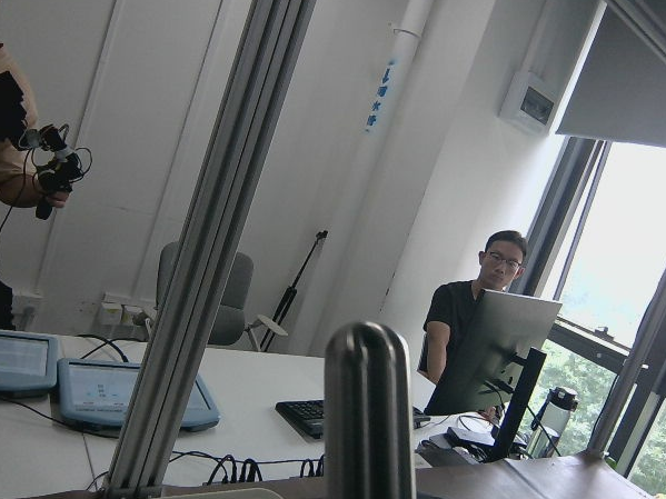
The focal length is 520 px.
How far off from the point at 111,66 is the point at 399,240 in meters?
1.528

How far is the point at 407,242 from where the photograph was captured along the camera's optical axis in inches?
99.40

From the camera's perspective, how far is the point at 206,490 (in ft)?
2.297

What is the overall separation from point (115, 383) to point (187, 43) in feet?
6.002

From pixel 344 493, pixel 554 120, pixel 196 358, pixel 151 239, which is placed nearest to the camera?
pixel 344 493

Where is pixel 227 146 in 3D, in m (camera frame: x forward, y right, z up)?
(0.573, -0.117, 0.114)

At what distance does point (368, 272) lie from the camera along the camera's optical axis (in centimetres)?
267.2

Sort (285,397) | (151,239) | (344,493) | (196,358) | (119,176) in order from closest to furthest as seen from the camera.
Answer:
(344,493) < (196,358) < (285,397) < (119,176) < (151,239)

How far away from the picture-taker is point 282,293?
3.100m

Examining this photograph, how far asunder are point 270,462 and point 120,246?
5.927ft

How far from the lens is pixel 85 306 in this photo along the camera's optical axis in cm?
250.2

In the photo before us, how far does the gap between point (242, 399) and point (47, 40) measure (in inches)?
70.52

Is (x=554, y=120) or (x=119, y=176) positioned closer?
(x=119, y=176)

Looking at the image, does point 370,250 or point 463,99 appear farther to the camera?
point 370,250

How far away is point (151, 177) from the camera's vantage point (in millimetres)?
2490

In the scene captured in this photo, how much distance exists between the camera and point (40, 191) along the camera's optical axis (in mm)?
1387

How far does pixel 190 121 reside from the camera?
2.500 m

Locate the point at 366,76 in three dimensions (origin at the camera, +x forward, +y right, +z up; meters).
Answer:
(2.960, 0.190, 0.990)

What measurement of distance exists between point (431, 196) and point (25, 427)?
2.012 m

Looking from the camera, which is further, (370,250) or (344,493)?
(370,250)

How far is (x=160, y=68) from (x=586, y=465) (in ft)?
7.376

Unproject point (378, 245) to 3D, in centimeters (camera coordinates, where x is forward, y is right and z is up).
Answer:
(265.2, 23.4, 2.3)

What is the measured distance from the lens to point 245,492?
0.711 metres
